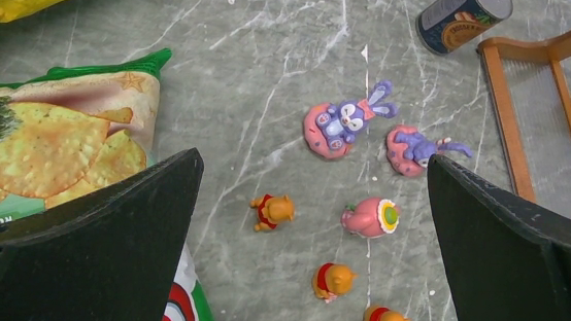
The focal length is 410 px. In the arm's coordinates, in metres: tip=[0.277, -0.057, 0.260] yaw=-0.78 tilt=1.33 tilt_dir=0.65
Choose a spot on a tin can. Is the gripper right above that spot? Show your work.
Tin can: at (479, 2)
Spot straight below the gripper: (183, 231)
Offset right in the picture ~ 0.284 m
Offset up in the picture ~ 0.278 m
Picture right, in the arm's axes = (cos(yaw), sin(yaw)) = (cos(-0.78), sin(-0.78)) = (0.711, -0.703)
Picture up, in the arm's axes = (-sin(yaw), cos(yaw)) = (0.703, 0.711)
Move = offset right * picture right + offset up * picture up = 0.284 * (0.711, -0.703) + 0.278 * (0.703, 0.711) = (0.397, -0.002) m
Goal = tip + move = (0.277, -0.057) + (0.397, -0.002) = (0.674, -0.059) m
Length of the move = sqrt(0.397**2 + (-0.002)**2) = 0.397 m
Lined up (within 0.02 m)? 0.397 >= 0.02, so no
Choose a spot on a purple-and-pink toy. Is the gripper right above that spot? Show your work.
Purple-and-pink toy: at (333, 126)
Spot straight below the gripper: (183, 231)
Offset right in the picture ~ 0.130 m
Offset up in the picture ~ 0.115 m
Picture right, in the arm's axes = (cos(yaw), sin(yaw)) = (cos(-0.78), sin(-0.78)) = (0.711, -0.703)
Picture up, in the arm's axes = (-sin(yaw), cos(yaw)) = (0.703, 0.711)
Move = offset right * picture right + offset up * picture up = 0.130 * (0.711, -0.703) + 0.115 * (0.703, 0.711) = (0.173, -0.010) m
Goal = tip + move = (0.277, -0.057) + (0.173, -0.010) = (0.450, -0.067) m
Length of the move = sqrt(0.173**2 + (-0.010)**2) = 0.173 m
Lined up (within 0.02 m)? 0.173 >= 0.02, so no
